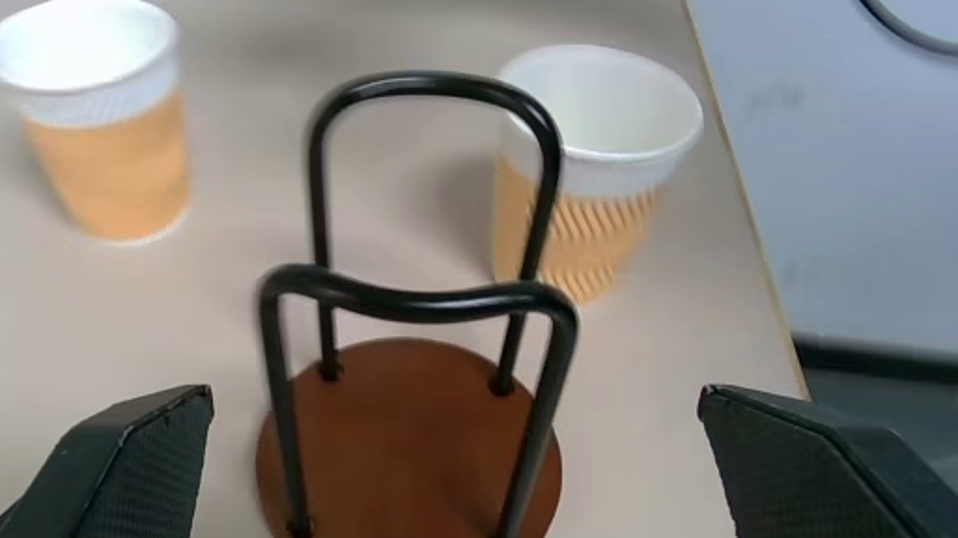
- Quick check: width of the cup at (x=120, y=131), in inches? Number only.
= 2.7
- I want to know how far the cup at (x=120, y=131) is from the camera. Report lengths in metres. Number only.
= 0.292
